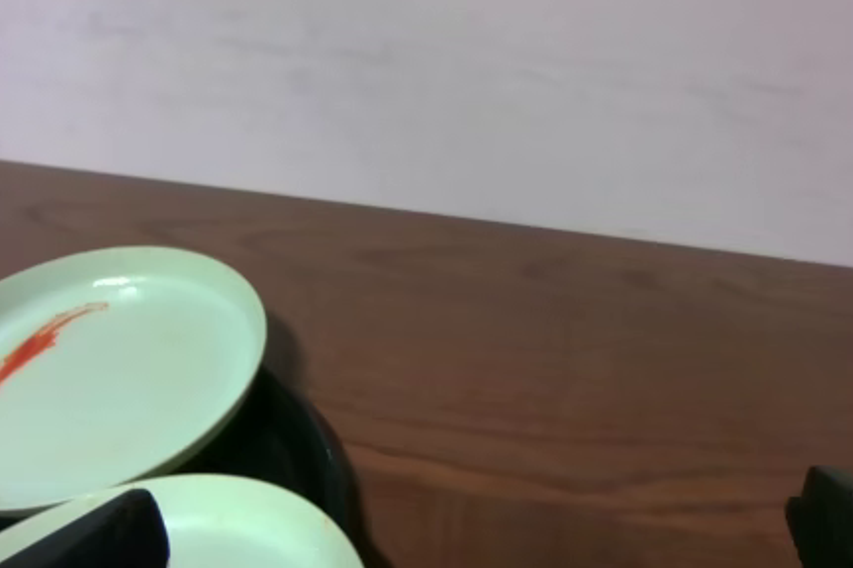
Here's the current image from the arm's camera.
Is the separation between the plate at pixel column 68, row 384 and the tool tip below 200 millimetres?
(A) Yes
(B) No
(B)

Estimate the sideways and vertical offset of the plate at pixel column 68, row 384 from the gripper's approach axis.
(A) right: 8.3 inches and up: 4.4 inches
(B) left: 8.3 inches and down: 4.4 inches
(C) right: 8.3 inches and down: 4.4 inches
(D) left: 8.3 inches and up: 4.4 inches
(B)

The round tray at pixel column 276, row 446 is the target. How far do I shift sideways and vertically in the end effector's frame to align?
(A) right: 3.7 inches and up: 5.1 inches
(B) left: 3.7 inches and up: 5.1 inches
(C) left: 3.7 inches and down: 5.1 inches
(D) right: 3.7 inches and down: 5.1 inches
(C)

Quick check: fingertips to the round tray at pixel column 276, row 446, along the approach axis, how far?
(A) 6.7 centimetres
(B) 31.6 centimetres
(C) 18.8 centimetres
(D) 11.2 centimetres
(C)

